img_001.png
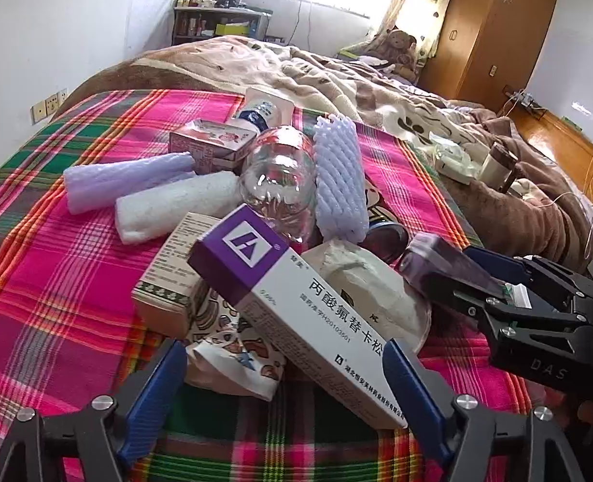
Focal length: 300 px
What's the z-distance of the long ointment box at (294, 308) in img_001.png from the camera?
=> ~12.3 cm
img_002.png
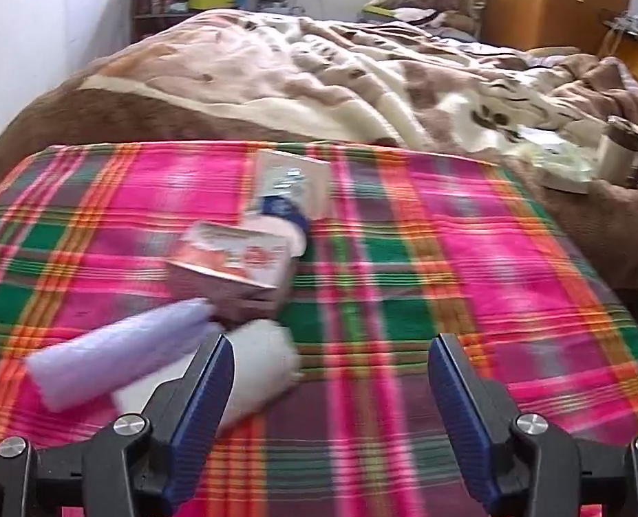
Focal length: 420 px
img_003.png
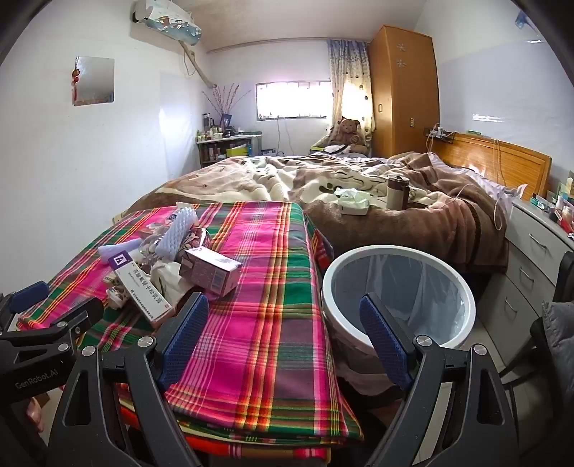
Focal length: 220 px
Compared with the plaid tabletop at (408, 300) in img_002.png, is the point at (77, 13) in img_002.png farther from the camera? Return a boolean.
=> true
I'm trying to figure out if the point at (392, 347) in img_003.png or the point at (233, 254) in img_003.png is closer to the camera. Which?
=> the point at (392, 347) in img_003.png
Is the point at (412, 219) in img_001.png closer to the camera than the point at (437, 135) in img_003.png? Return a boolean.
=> true
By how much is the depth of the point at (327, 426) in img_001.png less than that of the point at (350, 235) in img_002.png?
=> 20.5 cm
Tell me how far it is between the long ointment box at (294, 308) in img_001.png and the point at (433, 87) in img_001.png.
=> ~260.4 cm
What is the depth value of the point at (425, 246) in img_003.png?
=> ~63.5 cm
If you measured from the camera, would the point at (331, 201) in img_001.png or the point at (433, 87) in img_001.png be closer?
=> the point at (331, 201) in img_001.png
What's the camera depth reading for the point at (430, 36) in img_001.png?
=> ~196.1 cm
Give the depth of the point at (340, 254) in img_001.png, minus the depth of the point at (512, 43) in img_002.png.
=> -174.9 cm
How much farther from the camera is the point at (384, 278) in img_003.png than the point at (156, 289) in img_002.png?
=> 12.5 cm
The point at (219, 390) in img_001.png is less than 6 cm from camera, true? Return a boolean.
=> false
